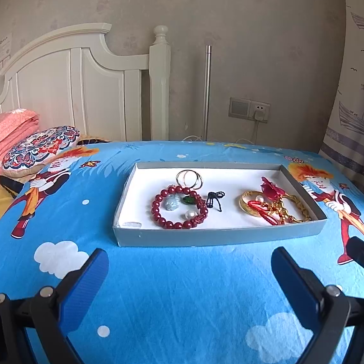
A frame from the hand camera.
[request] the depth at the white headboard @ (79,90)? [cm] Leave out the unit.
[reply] 83.2
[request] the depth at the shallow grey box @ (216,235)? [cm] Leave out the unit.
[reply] 22.3
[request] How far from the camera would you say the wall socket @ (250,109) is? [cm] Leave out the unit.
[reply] 78.2
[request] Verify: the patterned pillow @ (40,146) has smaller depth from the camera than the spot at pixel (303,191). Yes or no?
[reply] No
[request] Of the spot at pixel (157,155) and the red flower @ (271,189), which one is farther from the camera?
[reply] spot at pixel (157,155)
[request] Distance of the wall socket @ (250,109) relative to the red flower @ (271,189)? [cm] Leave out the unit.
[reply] 61.1
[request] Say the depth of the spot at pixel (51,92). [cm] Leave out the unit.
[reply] 85.7
